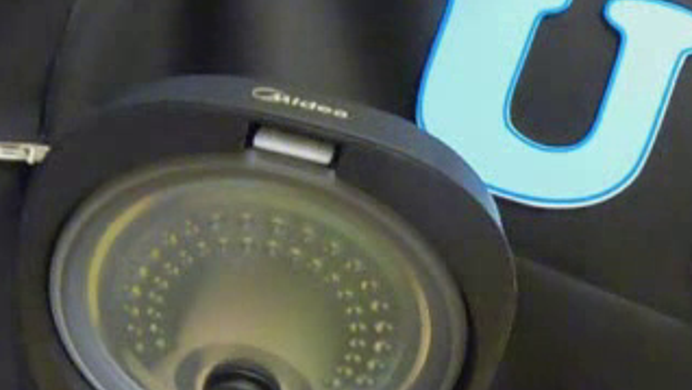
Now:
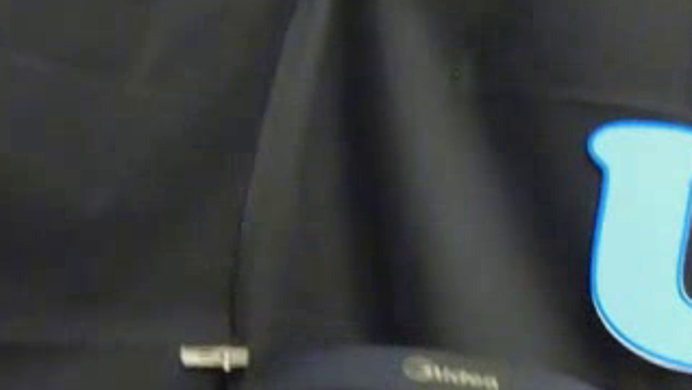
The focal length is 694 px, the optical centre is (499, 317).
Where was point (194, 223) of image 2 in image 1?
[21, 22]
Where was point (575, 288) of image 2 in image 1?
[401, 102]
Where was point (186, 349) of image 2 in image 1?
out of view
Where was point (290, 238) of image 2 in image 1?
[113, 44]
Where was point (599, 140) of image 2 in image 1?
out of view
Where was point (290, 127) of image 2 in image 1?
out of view
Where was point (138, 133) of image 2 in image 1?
out of view
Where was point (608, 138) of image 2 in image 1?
out of view
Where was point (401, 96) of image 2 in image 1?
out of view
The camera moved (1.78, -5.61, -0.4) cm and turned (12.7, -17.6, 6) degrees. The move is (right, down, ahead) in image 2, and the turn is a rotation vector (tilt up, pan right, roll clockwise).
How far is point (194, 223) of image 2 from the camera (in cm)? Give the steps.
Same point in image 1: (21, 22)
Lens distortion: too large to triangulate
Depth by eye ≈ 92.4 cm
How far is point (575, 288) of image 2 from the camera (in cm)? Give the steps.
Same point in image 1: (401, 102)
Lens distortion: too large to triangulate
Depth by eye ≈ 86.5 cm
